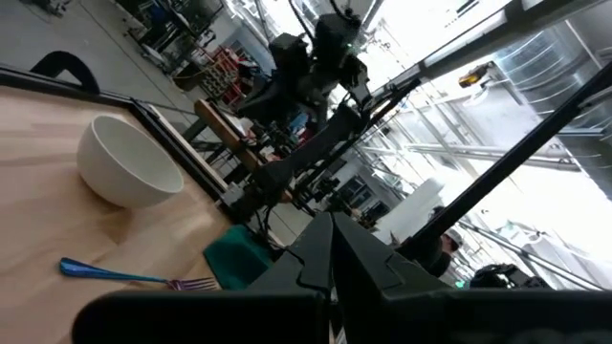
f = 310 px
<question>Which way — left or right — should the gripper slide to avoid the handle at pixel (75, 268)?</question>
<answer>right</answer>
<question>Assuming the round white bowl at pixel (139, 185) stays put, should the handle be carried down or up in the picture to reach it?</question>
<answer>up</answer>
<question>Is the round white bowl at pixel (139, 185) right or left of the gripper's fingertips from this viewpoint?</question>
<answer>left</answer>
